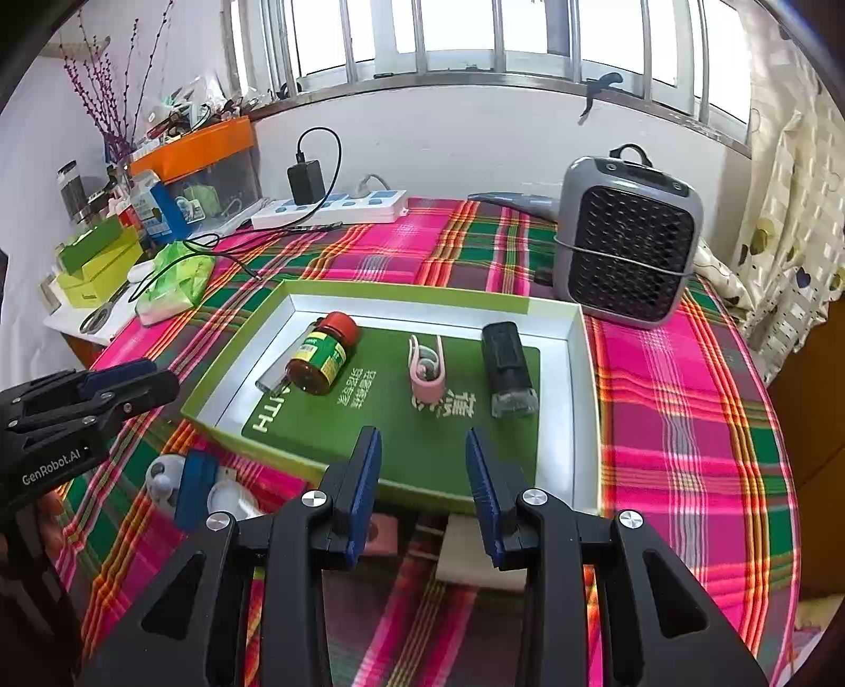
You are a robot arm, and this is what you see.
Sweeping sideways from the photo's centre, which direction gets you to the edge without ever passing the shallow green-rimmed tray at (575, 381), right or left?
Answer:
Left
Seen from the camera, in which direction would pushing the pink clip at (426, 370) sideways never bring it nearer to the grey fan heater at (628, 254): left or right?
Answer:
Left
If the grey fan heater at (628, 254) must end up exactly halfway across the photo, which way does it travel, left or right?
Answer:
Left
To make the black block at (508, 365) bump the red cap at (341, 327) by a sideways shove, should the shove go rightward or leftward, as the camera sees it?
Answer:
Leftward
